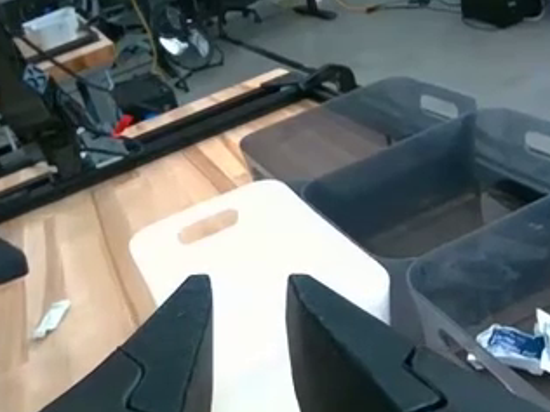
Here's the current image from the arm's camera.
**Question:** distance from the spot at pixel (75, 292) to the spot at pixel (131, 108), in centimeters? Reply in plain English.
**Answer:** Roughly 195.1 cm.

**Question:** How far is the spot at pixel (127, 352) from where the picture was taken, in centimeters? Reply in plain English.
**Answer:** I'd say 7.1 cm.

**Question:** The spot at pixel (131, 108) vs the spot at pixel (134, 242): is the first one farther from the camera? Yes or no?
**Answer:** Yes.

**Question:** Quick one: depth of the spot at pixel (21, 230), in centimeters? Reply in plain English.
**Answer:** Estimated at 70.8 cm.

